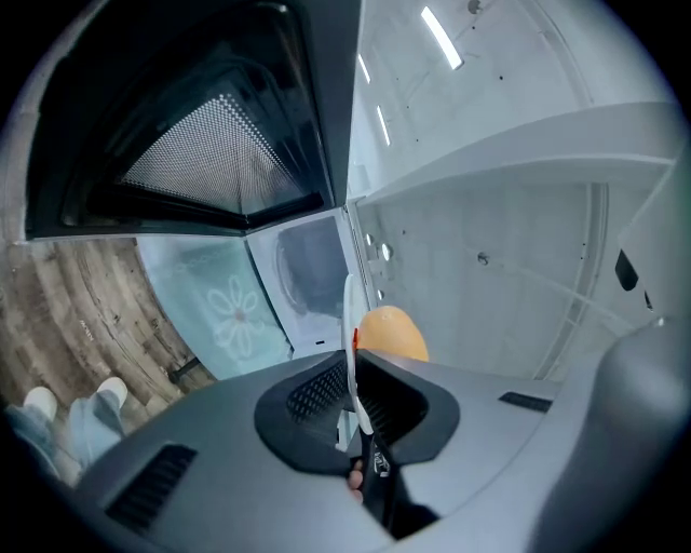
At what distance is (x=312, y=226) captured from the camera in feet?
1.139

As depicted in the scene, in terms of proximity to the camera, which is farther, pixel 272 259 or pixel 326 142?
pixel 272 259

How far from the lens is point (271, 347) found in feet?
1.174

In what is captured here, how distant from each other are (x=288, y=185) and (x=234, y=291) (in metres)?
0.232

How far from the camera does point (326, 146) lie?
11.4 cm

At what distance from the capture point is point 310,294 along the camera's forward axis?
0.410 m

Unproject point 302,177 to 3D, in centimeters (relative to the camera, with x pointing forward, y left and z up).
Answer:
(18.0, 5.4, 11.7)

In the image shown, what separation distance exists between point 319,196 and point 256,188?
107mm

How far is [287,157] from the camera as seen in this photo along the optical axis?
126 millimetres

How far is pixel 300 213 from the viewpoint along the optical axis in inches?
12.11

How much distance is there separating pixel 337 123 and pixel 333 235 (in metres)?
0.273

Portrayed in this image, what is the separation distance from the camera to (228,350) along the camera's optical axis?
0.757 feet

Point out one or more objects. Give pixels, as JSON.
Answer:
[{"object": "plate", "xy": [349, 308]}, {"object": "bun", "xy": [391, 333]}]

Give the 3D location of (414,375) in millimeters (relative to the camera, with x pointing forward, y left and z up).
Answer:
(67, -32, -49)

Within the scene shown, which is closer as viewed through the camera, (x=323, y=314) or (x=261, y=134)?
(x=261, y=134)

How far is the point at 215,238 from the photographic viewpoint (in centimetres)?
25.5

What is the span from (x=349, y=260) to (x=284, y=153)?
26.7cm

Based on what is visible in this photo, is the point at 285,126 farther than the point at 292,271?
No
